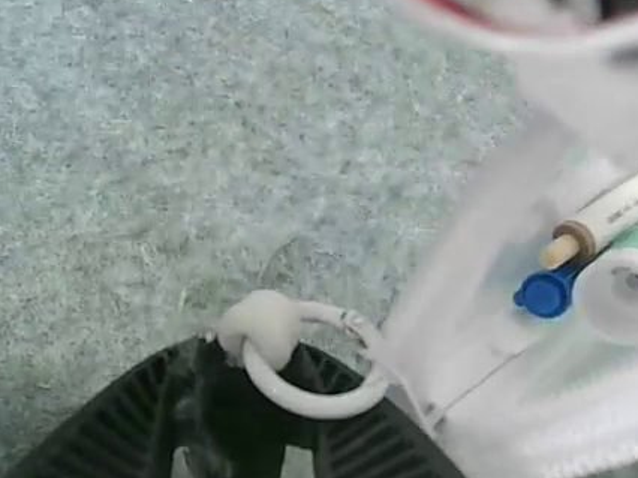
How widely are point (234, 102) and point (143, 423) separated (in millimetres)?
176

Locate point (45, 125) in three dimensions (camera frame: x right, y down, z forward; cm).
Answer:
(-9.7, -4.0, 23.4)

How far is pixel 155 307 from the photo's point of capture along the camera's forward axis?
8.40 inches

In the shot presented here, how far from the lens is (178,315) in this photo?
0.214m

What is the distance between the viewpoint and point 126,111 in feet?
0.806

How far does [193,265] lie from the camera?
0.733 ft

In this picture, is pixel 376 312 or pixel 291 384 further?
pixel 376 312

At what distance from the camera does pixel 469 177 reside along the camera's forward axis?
27.2 cm

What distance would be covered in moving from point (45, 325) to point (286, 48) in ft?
0.489

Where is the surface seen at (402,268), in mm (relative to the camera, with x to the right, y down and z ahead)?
(30, 11, 243)

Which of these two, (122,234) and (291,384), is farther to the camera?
(122,234)

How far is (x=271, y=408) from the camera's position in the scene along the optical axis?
0.377 feet

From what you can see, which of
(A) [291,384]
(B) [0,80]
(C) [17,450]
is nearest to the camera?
(A) [291,384]

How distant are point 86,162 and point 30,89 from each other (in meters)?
0.037

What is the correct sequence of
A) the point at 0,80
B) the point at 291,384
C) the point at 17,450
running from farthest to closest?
1. the point at 0,80
2. the point at 17,450
3. the point at 291,384

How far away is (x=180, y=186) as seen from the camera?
236 millimetres

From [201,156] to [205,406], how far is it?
14.5 cm

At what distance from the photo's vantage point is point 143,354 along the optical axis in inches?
8.09

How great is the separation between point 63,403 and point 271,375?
4.23 inches

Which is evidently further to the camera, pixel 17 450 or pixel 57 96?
pixel 57 96

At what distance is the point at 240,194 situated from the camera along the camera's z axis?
9.50 inches

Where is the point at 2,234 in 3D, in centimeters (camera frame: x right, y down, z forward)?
(-10.1, -0.1, 21.2)
